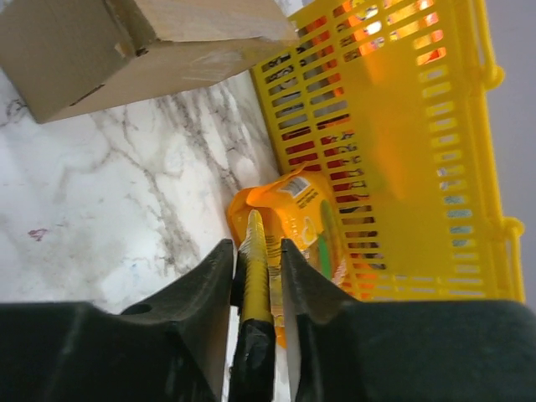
To set a sponge in the same half of the image as the part of the box at pixel (77, 56), should the robot put it in the right or left half? -> left
To bring the box at pixel (77, 56) to the middle of the view, should the image content be dragged right or left? -> right
